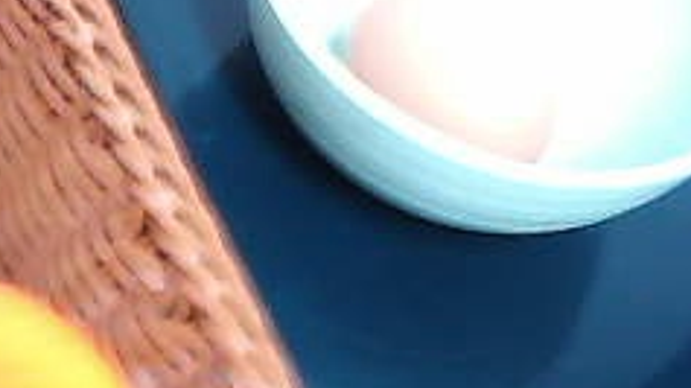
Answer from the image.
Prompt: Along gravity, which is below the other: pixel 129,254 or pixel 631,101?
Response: Pixel 631,101 is lower.

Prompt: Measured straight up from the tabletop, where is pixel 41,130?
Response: Its height is 3.9 cm.

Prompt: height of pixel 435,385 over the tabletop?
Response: It's 0.0 cm up.

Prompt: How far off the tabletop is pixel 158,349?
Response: It's 4.4 cm up.

